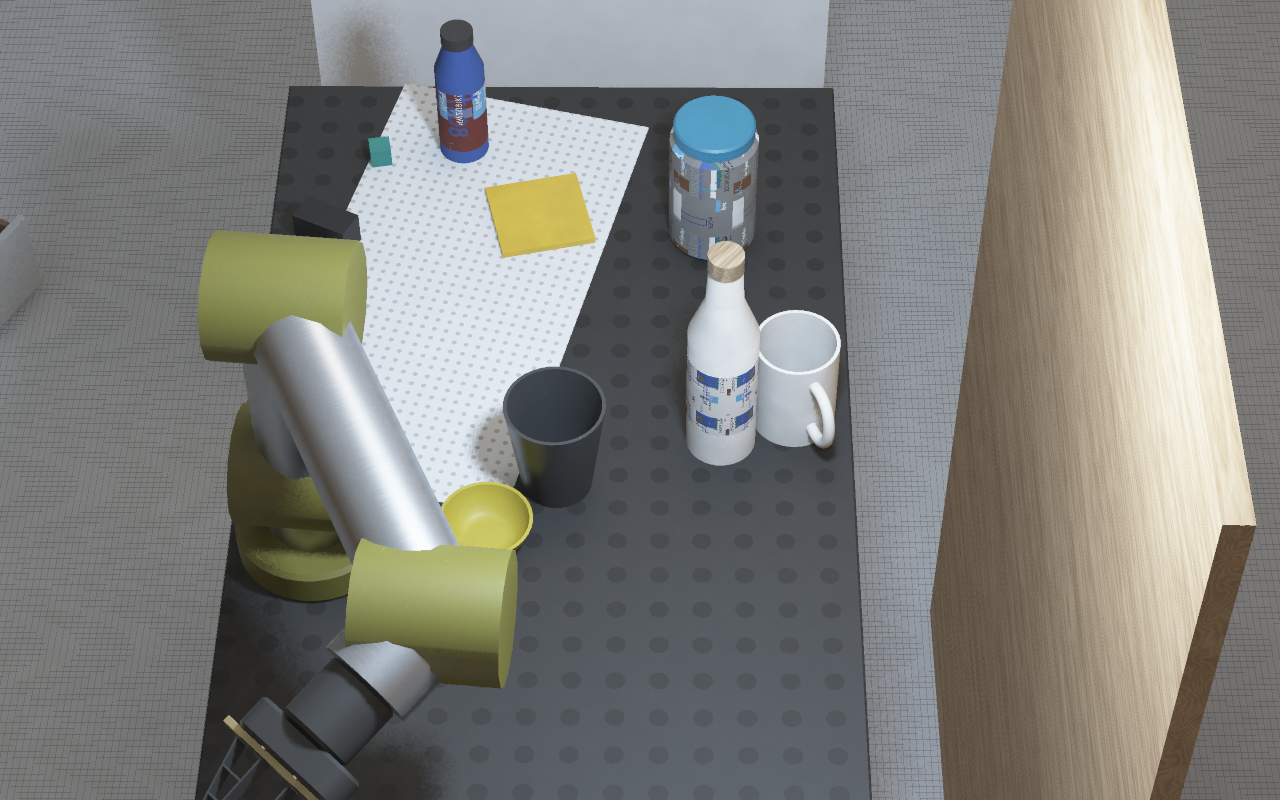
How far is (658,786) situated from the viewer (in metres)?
2.122

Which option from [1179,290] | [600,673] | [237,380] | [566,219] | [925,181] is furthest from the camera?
[925,181]

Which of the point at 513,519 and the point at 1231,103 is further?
the point at 1231,103

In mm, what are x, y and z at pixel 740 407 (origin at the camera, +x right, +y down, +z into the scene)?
(84, 6, 2277)

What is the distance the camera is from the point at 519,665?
2196mm

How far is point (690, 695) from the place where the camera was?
2177 millimetres

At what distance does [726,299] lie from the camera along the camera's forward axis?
2.191m

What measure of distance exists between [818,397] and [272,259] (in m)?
0.501

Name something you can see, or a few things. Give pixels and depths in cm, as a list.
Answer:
- cup (555, 433): 231.8 cm
- block (380, 151): 254.8 cm

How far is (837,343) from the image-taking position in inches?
90.25

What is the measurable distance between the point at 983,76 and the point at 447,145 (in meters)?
1.538

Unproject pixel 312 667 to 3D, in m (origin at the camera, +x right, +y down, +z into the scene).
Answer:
(-0.264, 0.216, 2.195)

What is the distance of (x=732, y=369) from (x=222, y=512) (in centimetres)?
132.7

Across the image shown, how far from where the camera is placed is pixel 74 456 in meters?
3.466

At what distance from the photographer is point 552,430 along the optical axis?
7.596 feet

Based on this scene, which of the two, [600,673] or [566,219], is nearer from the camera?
[600,673]

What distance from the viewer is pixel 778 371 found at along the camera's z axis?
7.458 feet

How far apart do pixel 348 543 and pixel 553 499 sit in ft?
1.171
